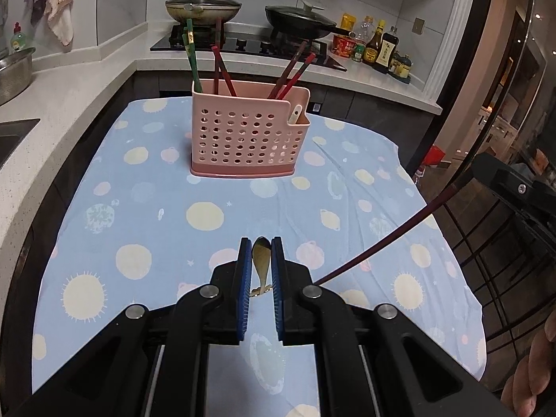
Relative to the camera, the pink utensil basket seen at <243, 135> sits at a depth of 35.5 cm.
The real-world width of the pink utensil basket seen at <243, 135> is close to 17.7 cm.
